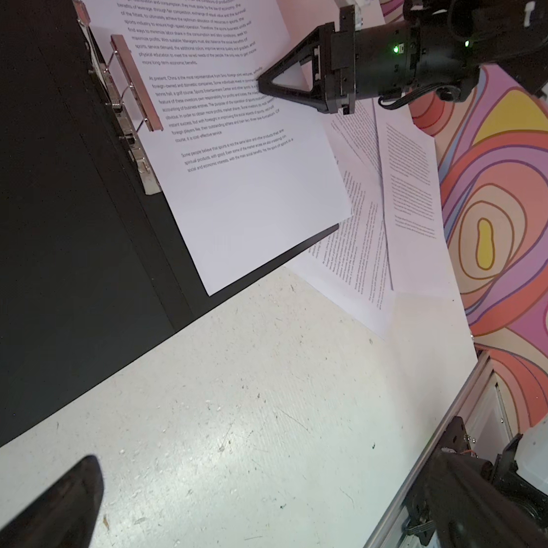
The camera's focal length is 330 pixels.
| lateral gap from the fingertips to the page at 245,166 | Left by 1.4 centimetres |
| forward fingertip travel left to the page at 245,166 | 29.8 centimetres |
